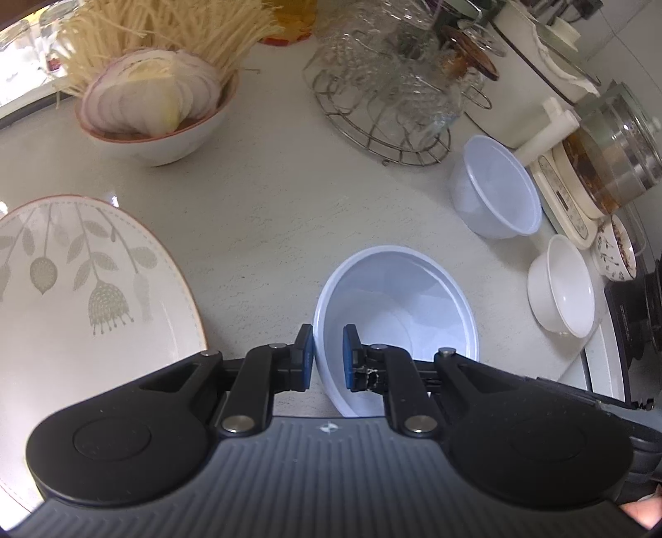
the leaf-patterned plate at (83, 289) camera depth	143 mm.
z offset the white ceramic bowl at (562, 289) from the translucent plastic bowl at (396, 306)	103 mm.
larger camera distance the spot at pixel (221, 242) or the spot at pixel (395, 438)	The spot at pixel (221, 242).
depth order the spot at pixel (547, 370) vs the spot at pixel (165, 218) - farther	The spot at pixel (547, 370).
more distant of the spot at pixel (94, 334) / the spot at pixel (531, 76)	The spot at pixel (531, 76).
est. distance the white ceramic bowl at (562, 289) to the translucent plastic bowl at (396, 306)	271 mm.
